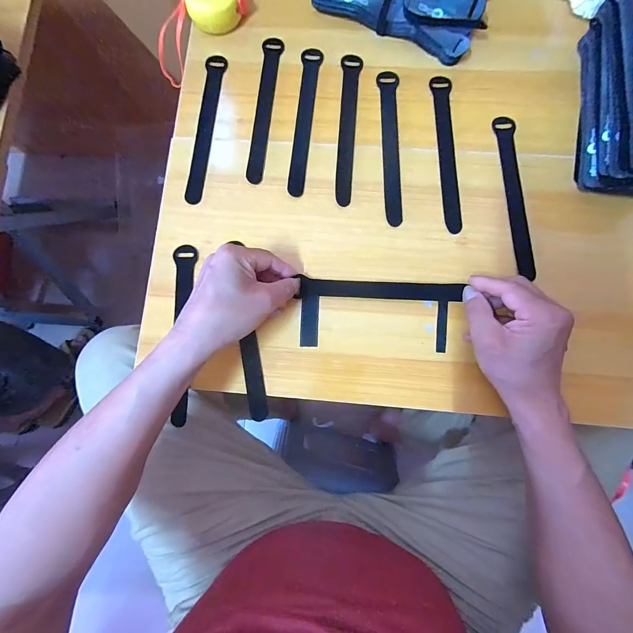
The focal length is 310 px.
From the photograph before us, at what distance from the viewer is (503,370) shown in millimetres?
281

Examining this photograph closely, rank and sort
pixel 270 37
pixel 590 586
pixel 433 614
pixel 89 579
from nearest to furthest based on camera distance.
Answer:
pixel 590 586
pixel 433 614
pixel 270 37
pixel 89 579

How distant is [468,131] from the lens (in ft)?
1.201

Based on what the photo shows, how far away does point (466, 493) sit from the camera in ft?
1.344

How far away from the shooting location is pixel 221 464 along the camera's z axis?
405mm

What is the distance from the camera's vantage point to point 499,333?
0.918 ft

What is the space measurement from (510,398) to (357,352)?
14.8 centimetres

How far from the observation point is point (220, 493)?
0.394m

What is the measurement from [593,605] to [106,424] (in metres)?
0.419

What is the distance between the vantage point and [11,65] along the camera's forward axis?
1.305 feet

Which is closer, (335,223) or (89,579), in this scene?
(335,223)

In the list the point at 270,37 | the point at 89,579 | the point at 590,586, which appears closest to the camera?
the point at 590,586

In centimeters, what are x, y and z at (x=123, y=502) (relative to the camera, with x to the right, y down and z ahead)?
(-16.5, 15.8, 26.4)

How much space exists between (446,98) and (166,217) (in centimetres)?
36.3

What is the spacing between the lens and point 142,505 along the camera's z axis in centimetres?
37.0

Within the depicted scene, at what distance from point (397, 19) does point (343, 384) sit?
17.28 inches

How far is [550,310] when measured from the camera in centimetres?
25.1

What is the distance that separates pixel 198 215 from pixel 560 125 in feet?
1.440

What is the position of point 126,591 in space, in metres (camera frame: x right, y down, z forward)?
(-0.480, 0.692, 0.782)

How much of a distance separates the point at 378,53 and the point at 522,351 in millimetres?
389

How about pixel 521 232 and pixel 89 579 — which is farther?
pixel 89 579

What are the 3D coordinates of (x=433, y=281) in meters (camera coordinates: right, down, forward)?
(0.131, -0.039, 0.346)
